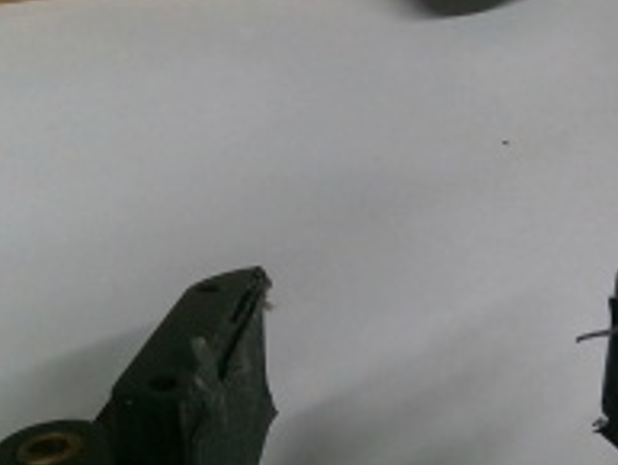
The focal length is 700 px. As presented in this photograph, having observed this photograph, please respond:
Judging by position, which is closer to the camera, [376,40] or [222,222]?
[222,222]

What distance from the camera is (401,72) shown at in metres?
0.18

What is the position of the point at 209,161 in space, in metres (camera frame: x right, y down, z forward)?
(-0.021, -0.015, 0.155)

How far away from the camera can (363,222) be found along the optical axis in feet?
0.51

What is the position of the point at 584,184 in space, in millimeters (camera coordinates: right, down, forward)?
(72, -13, 175)

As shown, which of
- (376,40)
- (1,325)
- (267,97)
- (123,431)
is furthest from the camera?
(376,40)

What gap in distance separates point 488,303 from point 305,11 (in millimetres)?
93

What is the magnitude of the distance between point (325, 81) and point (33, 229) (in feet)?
0.25

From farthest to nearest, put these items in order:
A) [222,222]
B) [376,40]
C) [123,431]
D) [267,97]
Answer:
[376,40] > [267,97] > [222,222] > [123,431]

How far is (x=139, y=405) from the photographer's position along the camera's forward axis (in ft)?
0.23

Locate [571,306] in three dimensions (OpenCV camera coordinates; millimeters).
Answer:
(60, 17, 152)

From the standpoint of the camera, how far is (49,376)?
4.78 inches

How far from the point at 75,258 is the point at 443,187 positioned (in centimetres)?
8.3

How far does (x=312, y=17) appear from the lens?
0.619 ft

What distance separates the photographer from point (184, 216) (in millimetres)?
145

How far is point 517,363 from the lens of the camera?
14.1 cm

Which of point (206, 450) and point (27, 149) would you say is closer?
point (206, 450)

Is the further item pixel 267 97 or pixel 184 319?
pixel 267 97

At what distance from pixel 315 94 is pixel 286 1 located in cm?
3.3

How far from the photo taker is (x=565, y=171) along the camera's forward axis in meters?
0.18

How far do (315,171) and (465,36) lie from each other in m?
0.07

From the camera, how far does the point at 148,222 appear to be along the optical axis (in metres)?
0.14
